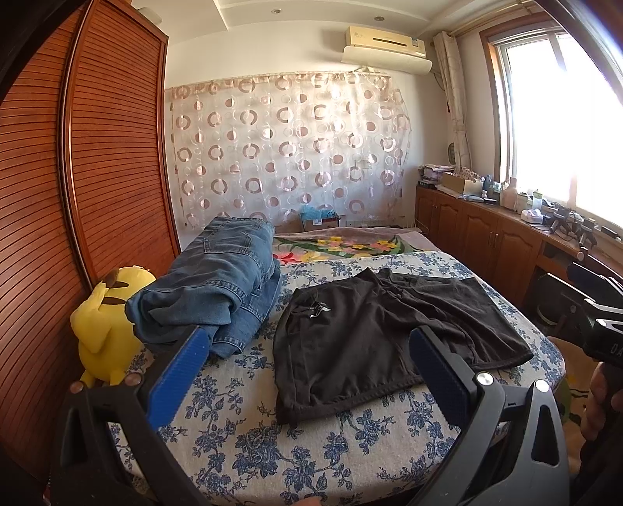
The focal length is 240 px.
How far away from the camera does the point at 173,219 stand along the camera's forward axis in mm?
1223

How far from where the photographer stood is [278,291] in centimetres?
42.5

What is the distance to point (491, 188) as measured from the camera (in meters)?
1.473

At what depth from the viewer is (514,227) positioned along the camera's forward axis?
1.041m

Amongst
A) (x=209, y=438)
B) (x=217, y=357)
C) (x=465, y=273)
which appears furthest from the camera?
(x=465, y=273)

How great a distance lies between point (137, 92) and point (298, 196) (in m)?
1.611

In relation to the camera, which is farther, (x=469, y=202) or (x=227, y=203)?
(x=227, y=203)

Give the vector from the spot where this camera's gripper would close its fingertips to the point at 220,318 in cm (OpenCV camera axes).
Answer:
(-10.7, 3.7, 13.9)

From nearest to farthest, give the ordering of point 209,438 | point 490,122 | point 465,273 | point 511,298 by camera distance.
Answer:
point 209,438, point 465,273, point 511,298, point 490,122

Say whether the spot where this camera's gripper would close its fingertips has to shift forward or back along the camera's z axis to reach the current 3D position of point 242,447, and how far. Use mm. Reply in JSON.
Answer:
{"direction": "forward", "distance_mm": 50}

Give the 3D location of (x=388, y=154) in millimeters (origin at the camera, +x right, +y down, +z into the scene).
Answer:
(732, -970, 2003)

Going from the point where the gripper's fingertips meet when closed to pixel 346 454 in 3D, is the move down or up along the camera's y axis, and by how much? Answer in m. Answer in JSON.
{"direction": "down", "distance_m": 0.155}

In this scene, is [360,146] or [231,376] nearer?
[231,376]

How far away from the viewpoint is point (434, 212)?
193.5cm

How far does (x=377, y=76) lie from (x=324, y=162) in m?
1.031

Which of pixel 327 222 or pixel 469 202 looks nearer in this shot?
pixel 469 202

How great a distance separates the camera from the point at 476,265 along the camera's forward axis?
1430 millimetres

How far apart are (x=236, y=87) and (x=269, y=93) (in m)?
0.314

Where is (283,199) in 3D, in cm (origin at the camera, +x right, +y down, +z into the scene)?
(-23.9, -54.0, 211.5)

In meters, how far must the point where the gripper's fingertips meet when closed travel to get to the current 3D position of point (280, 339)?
0.206

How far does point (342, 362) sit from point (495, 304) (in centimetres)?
32.1

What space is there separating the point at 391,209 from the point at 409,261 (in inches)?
71.99

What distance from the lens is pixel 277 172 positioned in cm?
201.0

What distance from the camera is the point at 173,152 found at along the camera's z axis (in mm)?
1798

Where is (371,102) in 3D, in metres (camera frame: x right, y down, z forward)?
(0.560, -1.419, 1.799)

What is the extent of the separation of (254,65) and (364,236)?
1.792 meters

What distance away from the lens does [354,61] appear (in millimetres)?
1583
